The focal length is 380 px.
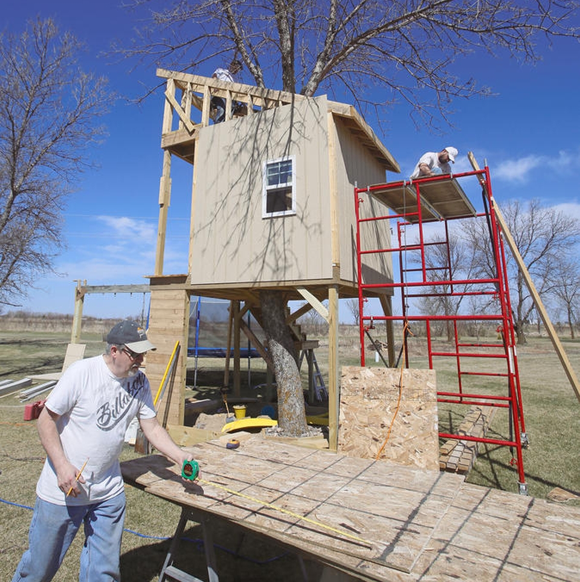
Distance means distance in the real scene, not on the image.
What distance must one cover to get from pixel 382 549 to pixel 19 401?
1264 centimetres

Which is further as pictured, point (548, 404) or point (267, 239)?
point (548, 404)

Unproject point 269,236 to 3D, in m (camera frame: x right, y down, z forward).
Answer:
(-0.41, -1.11, 7.65)

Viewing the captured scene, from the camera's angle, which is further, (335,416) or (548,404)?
(548,404)

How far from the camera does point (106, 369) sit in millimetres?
2838

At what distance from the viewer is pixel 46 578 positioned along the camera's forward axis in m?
2.52

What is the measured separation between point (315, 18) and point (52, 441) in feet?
29.3

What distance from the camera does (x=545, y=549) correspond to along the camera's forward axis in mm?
2238

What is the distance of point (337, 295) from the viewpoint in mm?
6930

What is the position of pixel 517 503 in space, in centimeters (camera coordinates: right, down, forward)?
(169, 158, 283)

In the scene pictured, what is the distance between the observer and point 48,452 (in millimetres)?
2512

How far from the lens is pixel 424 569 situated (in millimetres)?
2031

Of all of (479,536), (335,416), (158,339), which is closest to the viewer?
(479,536)

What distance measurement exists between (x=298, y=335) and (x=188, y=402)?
355cm

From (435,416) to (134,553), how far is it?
3.89m

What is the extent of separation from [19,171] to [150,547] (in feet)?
51.0

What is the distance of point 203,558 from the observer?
4.03 metres

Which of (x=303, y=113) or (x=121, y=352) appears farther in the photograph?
(x=303, y=113)

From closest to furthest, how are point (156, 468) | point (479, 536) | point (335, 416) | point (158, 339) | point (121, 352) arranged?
1. point (479, 536)
2. point (121, 352)
3. point (156, 468)
4. point (335, 416)
5. point (158, 339)

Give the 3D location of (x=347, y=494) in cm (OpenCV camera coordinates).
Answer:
(45, 159, 296)

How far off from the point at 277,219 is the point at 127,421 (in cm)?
540

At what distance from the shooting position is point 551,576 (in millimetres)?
1989

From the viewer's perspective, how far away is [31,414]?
3.59m
